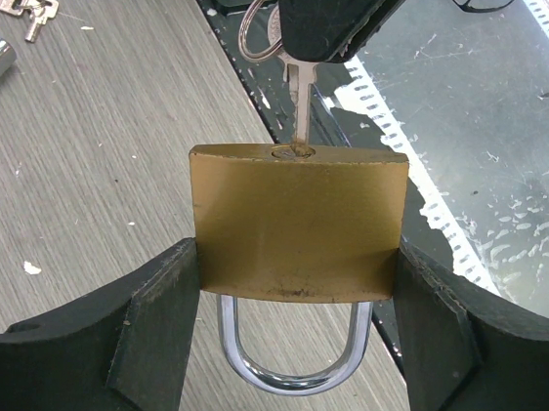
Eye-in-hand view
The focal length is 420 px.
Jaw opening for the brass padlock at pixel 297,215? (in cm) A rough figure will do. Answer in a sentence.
The true width of the brass padlock at pixel 297,215 is 6 cm.

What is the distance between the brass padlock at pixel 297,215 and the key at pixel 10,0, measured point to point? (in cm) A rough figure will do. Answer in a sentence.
The brass padlock at pixel 297,215 and the key at pixel 10,0 are 31 cm apart.

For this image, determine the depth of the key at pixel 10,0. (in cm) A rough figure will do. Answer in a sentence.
Judging by eye, the key at pixel 10,0 is 30 cm from the camera.

